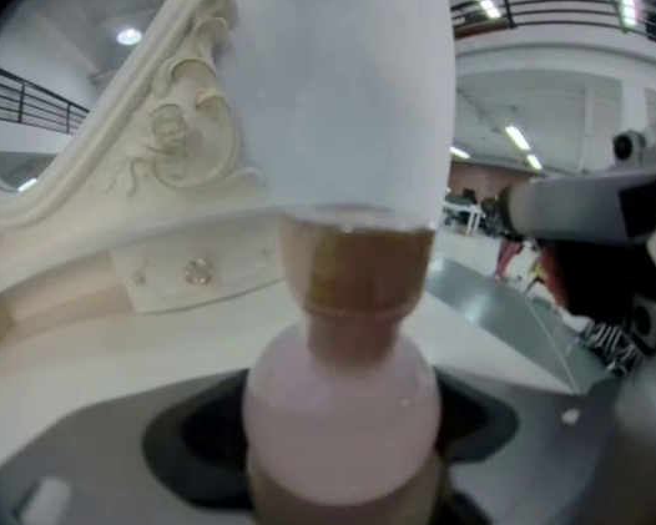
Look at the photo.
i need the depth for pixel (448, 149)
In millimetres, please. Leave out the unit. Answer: 451
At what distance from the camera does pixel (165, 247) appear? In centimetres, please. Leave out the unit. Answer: 13.1
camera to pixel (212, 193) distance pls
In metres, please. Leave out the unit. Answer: 0.226
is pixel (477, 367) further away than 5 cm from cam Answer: yes
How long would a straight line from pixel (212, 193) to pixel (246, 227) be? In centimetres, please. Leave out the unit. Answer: 11.9
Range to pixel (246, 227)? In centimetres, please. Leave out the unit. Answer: 16.2
